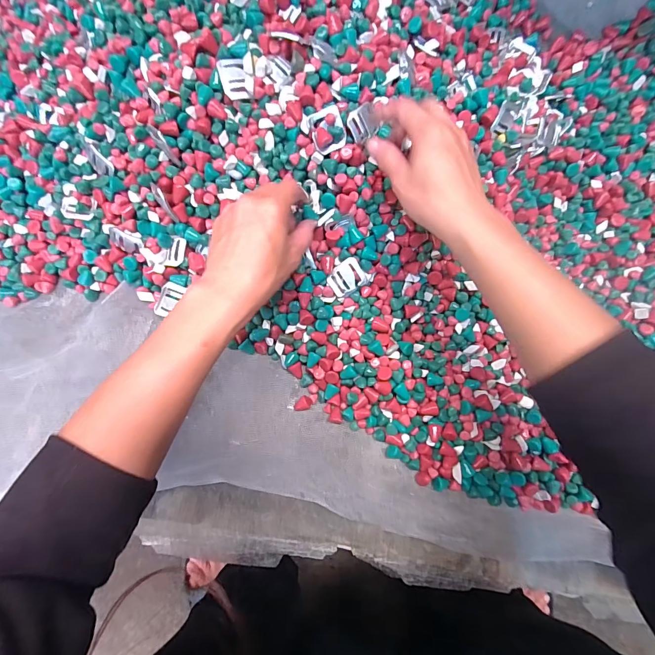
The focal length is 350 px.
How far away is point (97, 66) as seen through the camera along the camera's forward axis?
1.071ft

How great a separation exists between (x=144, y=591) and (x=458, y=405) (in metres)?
0.493

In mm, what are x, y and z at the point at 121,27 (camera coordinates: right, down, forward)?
(-187, -272, 318)

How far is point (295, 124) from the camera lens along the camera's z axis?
315 mm

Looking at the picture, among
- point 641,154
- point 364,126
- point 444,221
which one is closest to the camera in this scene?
point 444,221

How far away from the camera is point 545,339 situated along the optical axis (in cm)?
21.8

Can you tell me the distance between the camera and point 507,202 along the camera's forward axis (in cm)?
38.7

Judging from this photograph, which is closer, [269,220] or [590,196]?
[269,220]

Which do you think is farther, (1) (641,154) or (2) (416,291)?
(1) (641,154)

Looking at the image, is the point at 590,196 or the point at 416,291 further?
the point at 590,196

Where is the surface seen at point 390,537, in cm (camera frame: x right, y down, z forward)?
(6.5, 21.4, 35.7)

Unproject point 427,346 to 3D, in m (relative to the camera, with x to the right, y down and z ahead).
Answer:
(0.104, 0.020, 0.365)

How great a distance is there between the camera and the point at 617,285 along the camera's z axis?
376 mm

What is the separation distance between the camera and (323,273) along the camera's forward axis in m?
0.348

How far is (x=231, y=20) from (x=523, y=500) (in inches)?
21.57

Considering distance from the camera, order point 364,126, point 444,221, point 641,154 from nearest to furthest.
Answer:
point 444,221, point 364,126, point 641,154

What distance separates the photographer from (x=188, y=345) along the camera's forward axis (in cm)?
24.1

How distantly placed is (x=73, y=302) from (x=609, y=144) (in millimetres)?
614

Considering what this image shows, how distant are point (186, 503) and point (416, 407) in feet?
0.801

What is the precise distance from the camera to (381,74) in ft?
1.101

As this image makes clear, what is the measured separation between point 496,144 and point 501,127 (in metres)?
0.025

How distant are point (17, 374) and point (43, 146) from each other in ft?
0.742

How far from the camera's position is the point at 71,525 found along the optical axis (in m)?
0.201
